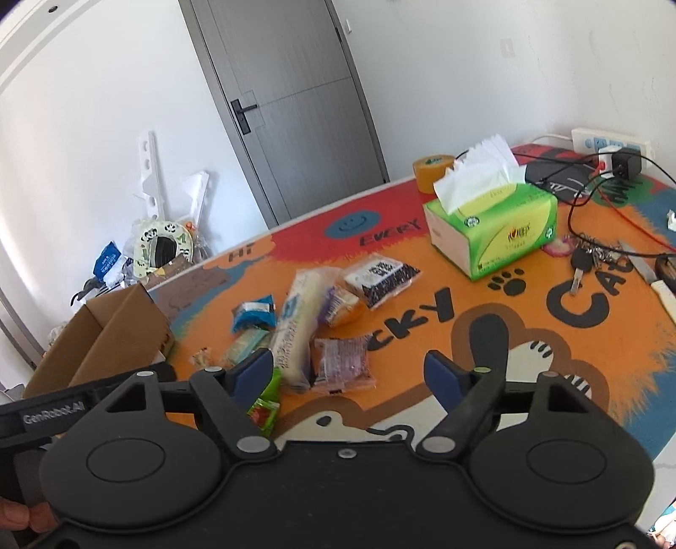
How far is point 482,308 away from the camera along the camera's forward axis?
0.28m

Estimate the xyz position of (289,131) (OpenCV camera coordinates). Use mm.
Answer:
(-358, -905, 1763)

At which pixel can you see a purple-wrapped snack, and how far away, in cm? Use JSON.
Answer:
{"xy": [342, 365], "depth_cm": 24.7}

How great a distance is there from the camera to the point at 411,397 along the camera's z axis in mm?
229

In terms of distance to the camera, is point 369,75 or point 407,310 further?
point 369,75

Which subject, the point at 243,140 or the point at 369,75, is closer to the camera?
the point at 369,75

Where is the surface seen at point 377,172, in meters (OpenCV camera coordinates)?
(0.197, -0.719, 2.038)

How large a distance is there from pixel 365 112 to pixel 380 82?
383 millimetres

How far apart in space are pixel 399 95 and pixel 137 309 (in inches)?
57.17

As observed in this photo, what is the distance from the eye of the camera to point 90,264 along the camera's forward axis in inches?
68.47

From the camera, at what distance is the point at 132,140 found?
1.49 meters

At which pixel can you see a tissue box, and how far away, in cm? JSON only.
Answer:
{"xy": [492, 224], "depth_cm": 28.1}

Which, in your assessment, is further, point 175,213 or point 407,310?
point 175,213

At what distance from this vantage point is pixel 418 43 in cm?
92.6

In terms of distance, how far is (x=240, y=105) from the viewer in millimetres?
1604

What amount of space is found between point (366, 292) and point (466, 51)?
891mm

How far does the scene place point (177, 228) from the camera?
5.045 feet

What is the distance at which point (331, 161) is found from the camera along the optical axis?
192.6 centimetres

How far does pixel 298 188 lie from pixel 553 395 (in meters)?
2.01
